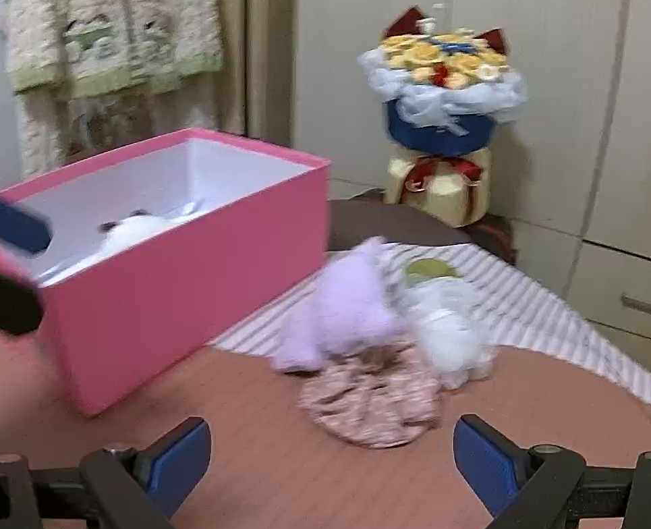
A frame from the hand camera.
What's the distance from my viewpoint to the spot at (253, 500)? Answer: approx. 26.8 cm
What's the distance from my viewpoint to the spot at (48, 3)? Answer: approx. 86.9 cm
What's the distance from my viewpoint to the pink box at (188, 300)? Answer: approx. 36.2 cm
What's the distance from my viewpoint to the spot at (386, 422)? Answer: approx. 31.1 cm
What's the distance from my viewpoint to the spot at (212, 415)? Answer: approx. 32.6 cm
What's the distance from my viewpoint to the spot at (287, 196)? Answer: approx. 42.1 cm
